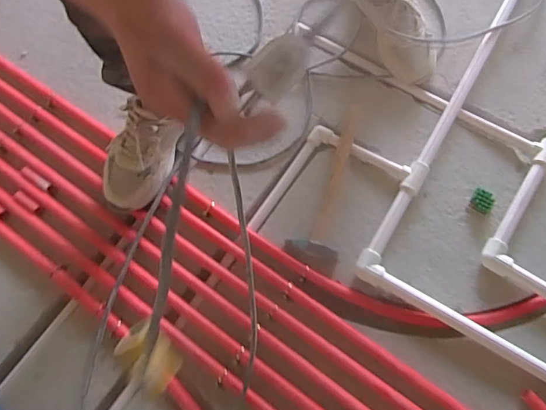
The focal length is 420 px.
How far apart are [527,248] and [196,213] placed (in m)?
0.606

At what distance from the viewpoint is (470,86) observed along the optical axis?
0.785m

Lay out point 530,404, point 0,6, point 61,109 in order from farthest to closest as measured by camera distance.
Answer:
point 0,6, point 61,109, point 530,404

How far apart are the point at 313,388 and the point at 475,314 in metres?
0.303

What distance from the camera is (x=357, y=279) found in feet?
2.412

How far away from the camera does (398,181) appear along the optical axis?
0.766m

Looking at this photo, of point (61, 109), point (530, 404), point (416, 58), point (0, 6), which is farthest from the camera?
point (0, 6)

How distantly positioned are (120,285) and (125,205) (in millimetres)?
142

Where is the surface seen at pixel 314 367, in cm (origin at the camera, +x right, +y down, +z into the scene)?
(7.2, 26.2, 68.9)

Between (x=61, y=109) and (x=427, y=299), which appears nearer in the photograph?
(x=427, y=299)

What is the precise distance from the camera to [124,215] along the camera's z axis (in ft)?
2.740

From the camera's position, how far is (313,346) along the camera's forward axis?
0.707m

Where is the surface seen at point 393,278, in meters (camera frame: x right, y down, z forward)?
(0.214, 0.128, 0.712)

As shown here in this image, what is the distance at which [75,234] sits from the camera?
843mm

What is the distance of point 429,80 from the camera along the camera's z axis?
2.728 ft

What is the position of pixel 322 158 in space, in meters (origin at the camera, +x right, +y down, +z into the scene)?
(0.101, -0.093, 0.811)

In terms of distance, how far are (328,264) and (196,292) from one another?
241mm

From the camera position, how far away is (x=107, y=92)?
0.932m

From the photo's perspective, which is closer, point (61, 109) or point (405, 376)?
point (405, 376)

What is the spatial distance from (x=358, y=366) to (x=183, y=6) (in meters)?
0.602

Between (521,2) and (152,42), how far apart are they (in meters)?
0.918

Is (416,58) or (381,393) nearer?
(381,393)

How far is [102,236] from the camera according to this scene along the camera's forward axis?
2.751ft
